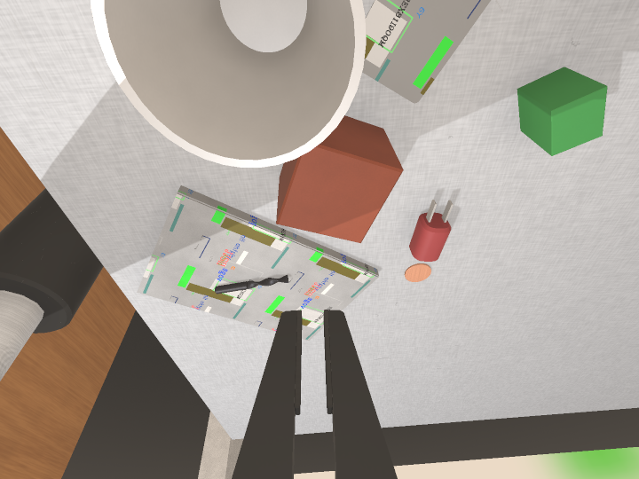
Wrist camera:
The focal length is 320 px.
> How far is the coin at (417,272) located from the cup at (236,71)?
23.5 cm.
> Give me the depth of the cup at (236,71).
15.1 cm.
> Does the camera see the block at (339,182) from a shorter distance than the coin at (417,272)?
Yes.
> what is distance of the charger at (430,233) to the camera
24.7 cm.
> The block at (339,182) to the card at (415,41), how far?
9.0 cm.
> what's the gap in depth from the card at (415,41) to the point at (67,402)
43.2 cm.
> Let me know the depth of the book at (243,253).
27.0 cm.
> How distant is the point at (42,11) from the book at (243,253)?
18.2 cm.
